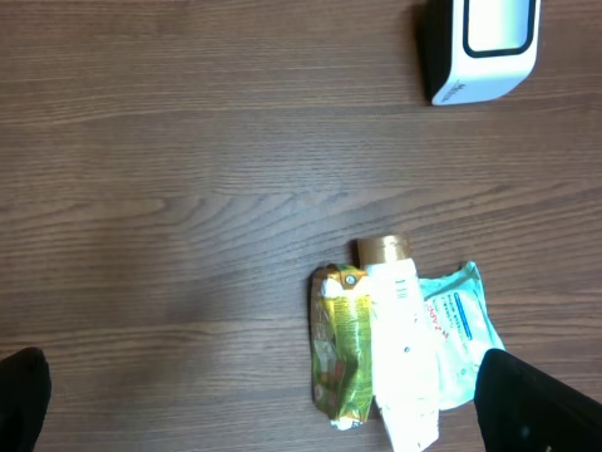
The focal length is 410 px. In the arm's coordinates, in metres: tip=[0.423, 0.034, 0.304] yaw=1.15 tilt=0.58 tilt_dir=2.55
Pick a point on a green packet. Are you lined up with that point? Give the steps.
Green packet: at (339, 293)
Spot straight below the gripper: (219, 296)
Gap right in the picture ≈ 0.105 m
Gap up in the picture ≈ 0.006 m
Picture right, in the arm's axes = (cos(yaw), sin(yaw)) = (cos(1.15), sin(1.15)) = (0.408, 0.913)
Picture up, in the arm's axes = (-sin(yaw), cos(yaw)) = (-0.913, 0.408)
Move = gap right × picture right + gap up × picture up = 0.105 × (0.408, 0.913) + 0.006 × (-0.913, 0.408) = (0.037, 0.098) m
Goal = tip + move = (0.423, 0.034) + (0.037, 0.098) = (0.460, 0.132) m
Length of the move = √(0.037² + 0.098²) = 0.105 m
Lined up (within 0.02 m)? 0.105 ≥ 0.02, so no
